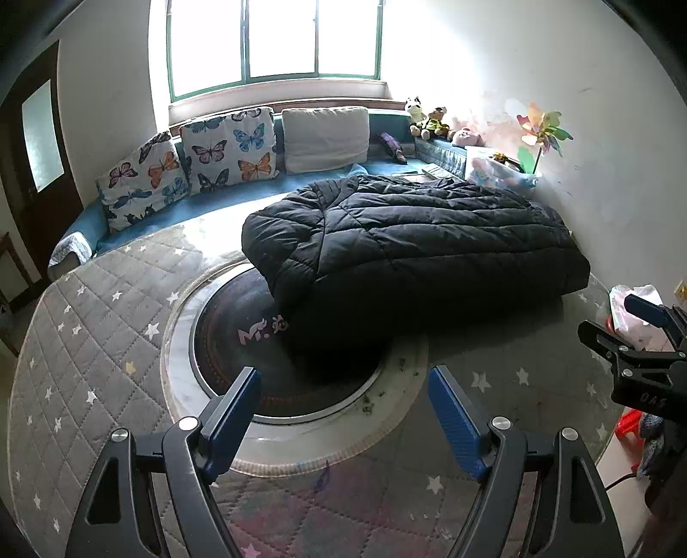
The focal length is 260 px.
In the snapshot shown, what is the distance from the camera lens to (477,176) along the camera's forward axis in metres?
1.53

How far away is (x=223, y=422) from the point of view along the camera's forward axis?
76 mm

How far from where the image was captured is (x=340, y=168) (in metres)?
1.86

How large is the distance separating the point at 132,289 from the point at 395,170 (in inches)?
76.12

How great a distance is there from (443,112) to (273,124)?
1.49 m

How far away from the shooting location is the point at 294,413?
0.26m

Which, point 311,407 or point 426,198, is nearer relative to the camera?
point 311,407

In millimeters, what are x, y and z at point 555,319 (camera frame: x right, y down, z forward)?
(374, 40, 358)

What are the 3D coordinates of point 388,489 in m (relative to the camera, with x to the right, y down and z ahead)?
(0.042, 0.185, 0.203)

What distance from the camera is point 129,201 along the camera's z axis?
4.126 ft

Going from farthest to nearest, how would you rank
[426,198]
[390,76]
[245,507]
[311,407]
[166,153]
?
[390,76] > [166,153] > [426,198] > [311,407] > [245,507]

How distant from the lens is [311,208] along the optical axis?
341mm

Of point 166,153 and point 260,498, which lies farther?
point 166,153

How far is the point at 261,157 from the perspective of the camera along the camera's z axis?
157.9cm

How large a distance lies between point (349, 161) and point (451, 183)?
1.61m

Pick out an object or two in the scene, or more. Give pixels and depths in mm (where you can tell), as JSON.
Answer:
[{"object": "grey star-print mat", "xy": [98, 343]}, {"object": "round dark inset", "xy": [239, 343], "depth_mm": 320}]

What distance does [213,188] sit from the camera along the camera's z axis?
1.54 meters

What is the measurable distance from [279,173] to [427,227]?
1.77 m
